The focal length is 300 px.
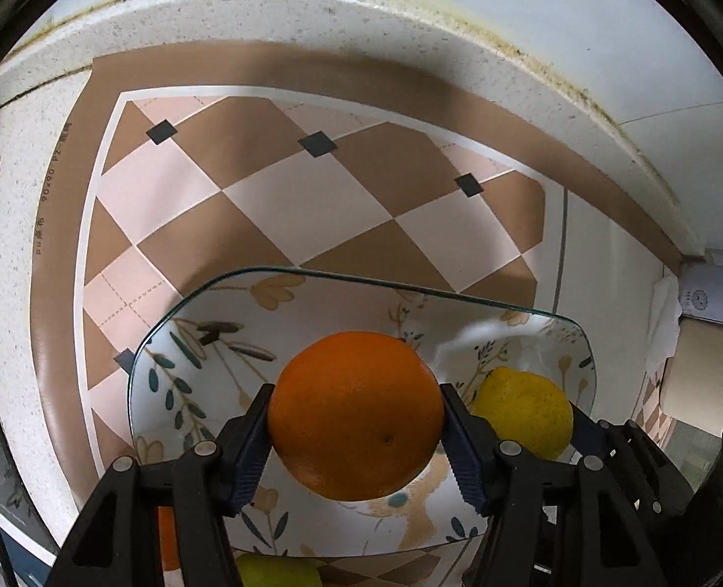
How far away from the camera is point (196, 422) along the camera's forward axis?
0.118 m

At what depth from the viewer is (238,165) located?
123 millimetres

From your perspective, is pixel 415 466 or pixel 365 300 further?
pixel 365 300

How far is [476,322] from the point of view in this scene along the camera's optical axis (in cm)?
13.5

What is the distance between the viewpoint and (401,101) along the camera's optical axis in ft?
0.447

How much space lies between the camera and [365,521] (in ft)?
0.462

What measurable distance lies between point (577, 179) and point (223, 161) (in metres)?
0.229

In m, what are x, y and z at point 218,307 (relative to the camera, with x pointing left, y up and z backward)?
(0.055, -0.005, -0.107)

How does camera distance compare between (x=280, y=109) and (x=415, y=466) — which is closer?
(x=415, y=466)

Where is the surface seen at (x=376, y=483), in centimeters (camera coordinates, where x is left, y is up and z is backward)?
(-0.5, -6.2, -8.4)

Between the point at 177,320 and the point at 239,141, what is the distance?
8.6 centimetres

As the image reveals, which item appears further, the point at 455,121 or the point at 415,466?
the point at 455,121

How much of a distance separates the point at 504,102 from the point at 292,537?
0.284 meters

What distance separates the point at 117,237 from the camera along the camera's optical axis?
0.111 m

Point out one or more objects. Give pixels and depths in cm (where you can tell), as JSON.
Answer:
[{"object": "green fruit", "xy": [275, 585]}, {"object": "speckled white counter", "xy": [49, 138]}, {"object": "floral plate", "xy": [191, 349], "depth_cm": 11.0}, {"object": "yellow fruit", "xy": [526, 413], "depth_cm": 11.0}]

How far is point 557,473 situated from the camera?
6.0 centimetres

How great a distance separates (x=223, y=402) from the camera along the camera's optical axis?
0.402 feet
